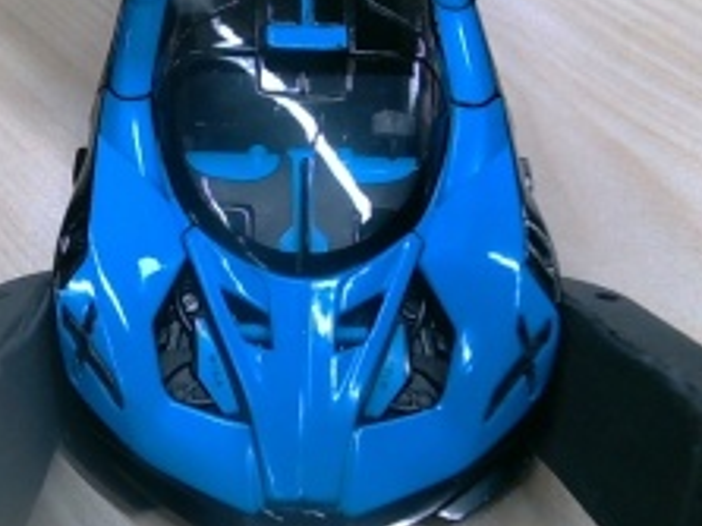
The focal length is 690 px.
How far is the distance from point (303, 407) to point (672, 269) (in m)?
0.081

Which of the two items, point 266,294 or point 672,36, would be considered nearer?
point 266,294

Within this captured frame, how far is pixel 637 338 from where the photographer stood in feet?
0.254

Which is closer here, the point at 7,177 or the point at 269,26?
the point at 269,26

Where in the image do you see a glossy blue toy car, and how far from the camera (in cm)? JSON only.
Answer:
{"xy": [306, 291], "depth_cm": 7.7}

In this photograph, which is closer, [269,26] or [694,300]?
[269,26]

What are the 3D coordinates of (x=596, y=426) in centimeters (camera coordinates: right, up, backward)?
(2.6, -1.8, -8.0)

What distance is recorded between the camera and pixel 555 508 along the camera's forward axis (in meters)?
0.103

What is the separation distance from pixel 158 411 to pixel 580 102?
11.0 centimetres

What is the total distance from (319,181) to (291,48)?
1.8cm

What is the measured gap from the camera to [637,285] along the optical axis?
12.5 centimetres

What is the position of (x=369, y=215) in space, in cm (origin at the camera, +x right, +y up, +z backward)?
(0.2, 0.6, -8.2)

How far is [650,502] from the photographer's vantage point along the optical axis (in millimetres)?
73

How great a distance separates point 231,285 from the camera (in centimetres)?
7.7

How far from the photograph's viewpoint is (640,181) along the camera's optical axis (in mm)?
137

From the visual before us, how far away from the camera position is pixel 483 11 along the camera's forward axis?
158mm

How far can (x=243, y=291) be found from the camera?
77 mm
